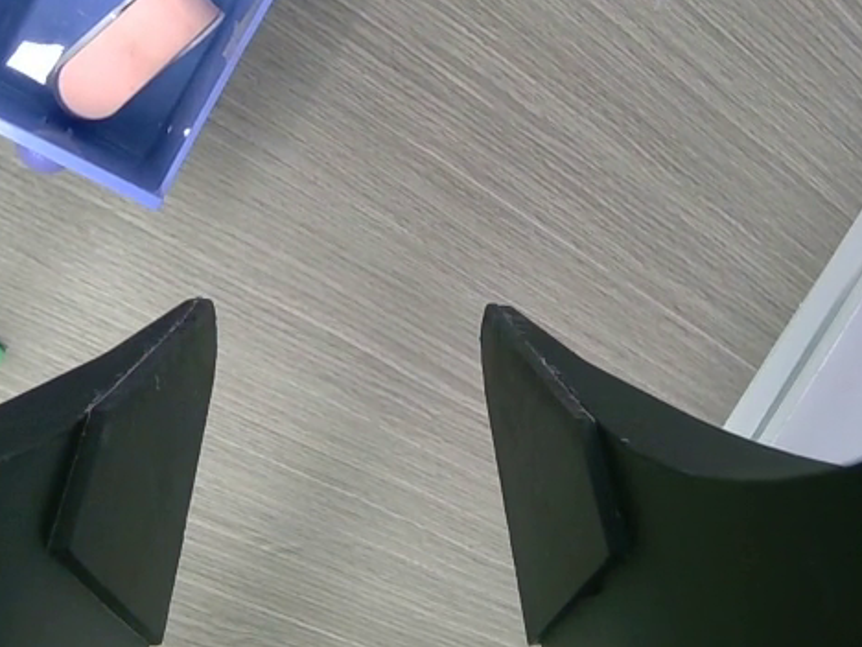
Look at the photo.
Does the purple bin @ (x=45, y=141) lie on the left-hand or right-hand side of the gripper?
left
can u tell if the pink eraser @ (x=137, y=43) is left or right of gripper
left
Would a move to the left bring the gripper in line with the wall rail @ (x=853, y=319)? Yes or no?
no
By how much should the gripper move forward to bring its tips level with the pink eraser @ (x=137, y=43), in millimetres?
119 millimetres
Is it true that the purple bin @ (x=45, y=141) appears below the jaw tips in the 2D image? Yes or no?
no
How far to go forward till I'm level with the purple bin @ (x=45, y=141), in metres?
0.07 metres
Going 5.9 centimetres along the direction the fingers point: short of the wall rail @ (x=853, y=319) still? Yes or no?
yes
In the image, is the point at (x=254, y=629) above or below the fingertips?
below
